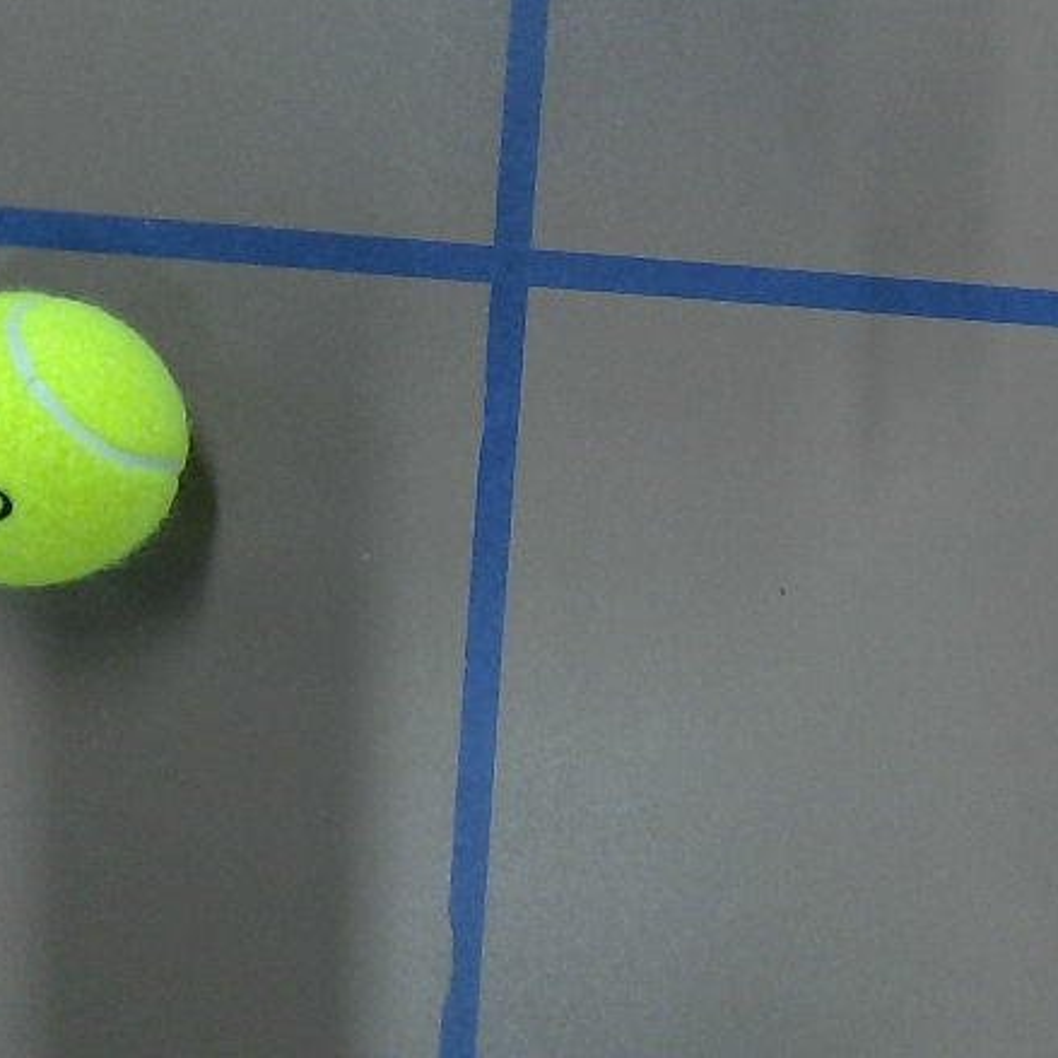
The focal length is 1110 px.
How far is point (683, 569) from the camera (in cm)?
31.2
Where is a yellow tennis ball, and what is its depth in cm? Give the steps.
Position in the image: (30, 420)
Edge pixels: (30, 292), (30, 584)
Size in the image = 584 − 292 = 292 px
Physical size ≈ 6.7 cm
Distance from the camera = focal length × physical size / size in the image = 1110 × 6.7 / 292 = 25.5 cm
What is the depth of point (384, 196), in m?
0.299
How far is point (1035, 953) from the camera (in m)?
0.327
